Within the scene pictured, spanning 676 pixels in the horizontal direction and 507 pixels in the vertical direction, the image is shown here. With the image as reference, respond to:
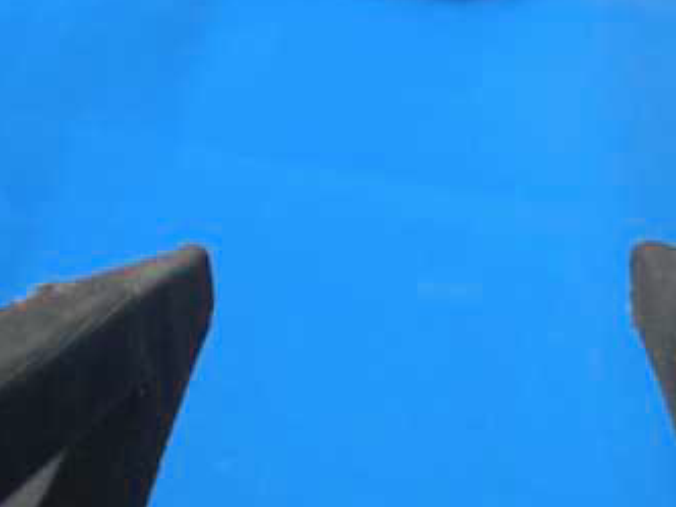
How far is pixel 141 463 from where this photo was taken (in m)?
0.14

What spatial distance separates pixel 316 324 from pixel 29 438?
1.370 feet

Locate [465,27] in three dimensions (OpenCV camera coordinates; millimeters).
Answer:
(67, -120, 697)

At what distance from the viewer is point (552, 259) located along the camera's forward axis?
571mm

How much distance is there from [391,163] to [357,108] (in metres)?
0.04

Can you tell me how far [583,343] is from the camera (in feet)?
1.76

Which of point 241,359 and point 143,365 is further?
point 241,359

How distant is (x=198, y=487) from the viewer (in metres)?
0.46

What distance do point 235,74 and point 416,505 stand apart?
259mm

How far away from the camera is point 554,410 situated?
508mm

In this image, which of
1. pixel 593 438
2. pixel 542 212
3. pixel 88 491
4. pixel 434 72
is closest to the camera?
pixel 88 491

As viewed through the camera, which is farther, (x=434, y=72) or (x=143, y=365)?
(x=434, y=72)

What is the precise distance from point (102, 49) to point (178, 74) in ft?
0.13

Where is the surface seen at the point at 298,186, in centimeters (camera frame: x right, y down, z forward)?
(-1.7, -3.0, 58.6)

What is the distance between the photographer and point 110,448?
0.437ft

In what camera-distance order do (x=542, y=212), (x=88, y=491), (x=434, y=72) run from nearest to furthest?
(x=88, y=491)
(x=542, y=212)
(x=434, y=72)

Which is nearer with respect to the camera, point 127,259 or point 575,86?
point 127,259

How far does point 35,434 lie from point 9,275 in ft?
1.41

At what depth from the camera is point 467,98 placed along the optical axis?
0.65 meters

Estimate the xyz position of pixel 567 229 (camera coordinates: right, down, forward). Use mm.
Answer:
(102, -11, 587)

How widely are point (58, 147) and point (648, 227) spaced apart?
10.43 inches

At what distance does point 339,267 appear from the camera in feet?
1.81

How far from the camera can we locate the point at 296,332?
1.708 ft
